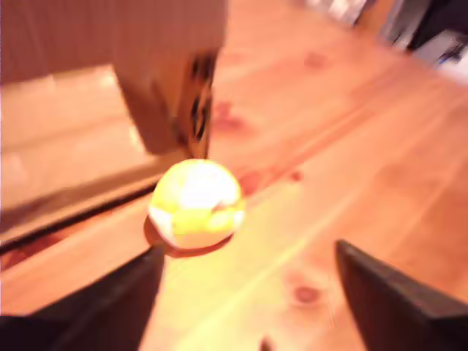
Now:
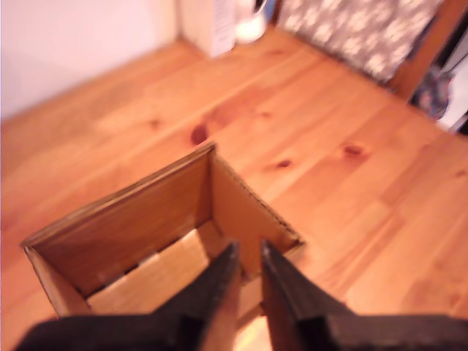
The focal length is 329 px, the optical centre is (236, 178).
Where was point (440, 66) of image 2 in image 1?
hidden
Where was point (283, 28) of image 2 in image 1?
out of view
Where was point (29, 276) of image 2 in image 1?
out of view
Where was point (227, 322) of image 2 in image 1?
on the gripper
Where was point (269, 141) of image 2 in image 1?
hidden
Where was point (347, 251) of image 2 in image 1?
[305, 131]
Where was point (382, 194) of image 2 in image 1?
[348, 92]
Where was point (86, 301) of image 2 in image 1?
out of view
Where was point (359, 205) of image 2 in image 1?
[321, 97]
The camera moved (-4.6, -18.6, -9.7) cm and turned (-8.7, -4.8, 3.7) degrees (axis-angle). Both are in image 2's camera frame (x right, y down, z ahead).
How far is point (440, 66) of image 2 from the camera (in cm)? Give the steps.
Match in image 1: hidden, so can't triangulate
Depth ≈ 94.6 cm
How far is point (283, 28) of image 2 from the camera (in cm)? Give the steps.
Match in image 1: out of view, so can't triangulate
Depth ≈ 67.6 cm
